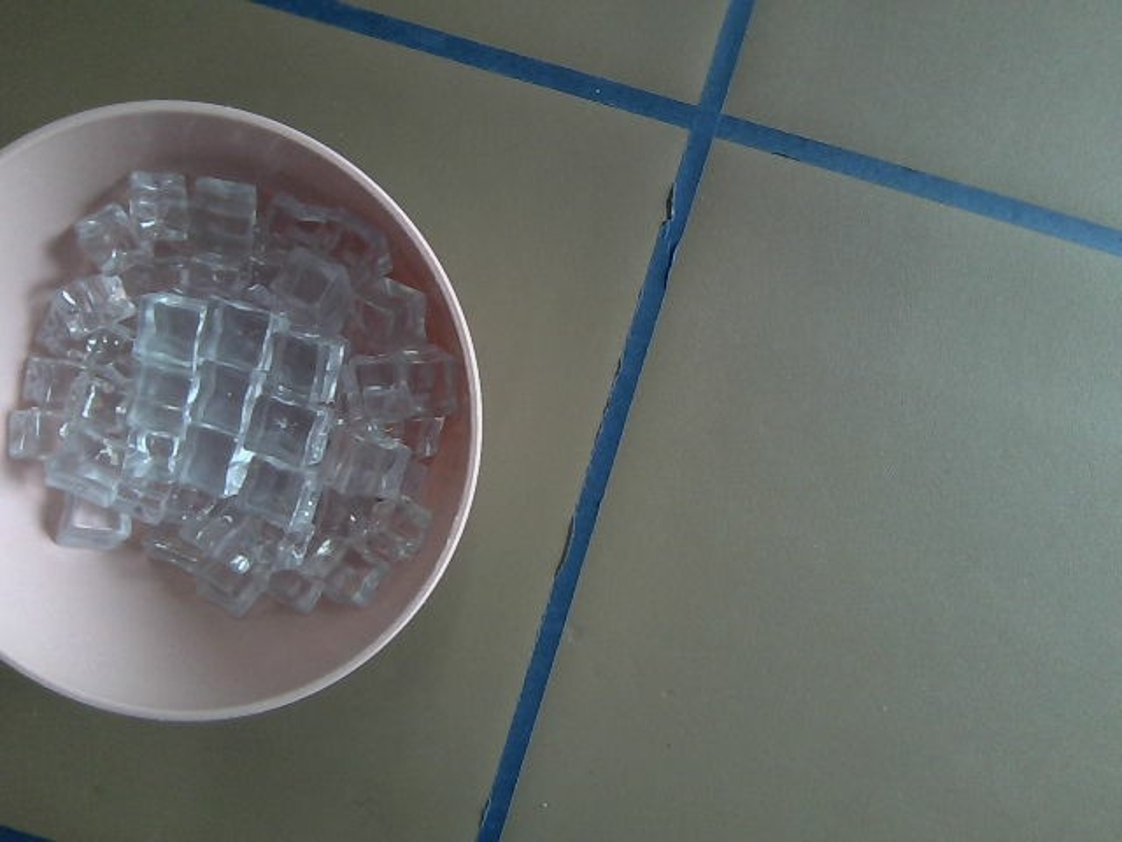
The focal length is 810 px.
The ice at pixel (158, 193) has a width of 0.02 m.
